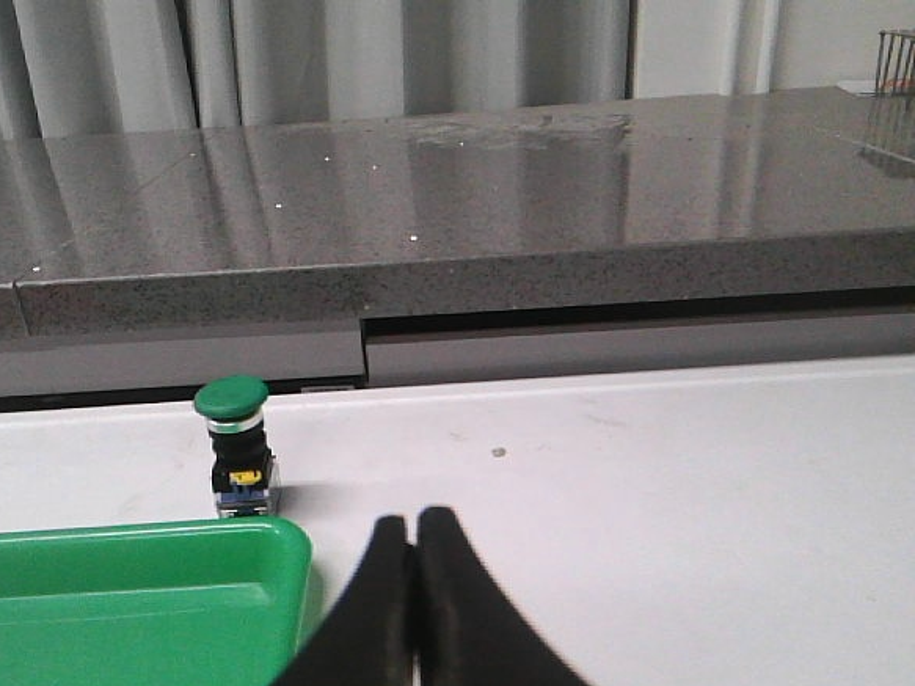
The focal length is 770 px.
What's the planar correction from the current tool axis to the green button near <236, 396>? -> Move the gripper 9.4 cm left and 8.8 cm down.
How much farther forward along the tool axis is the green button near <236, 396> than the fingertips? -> About 26.9 cm.
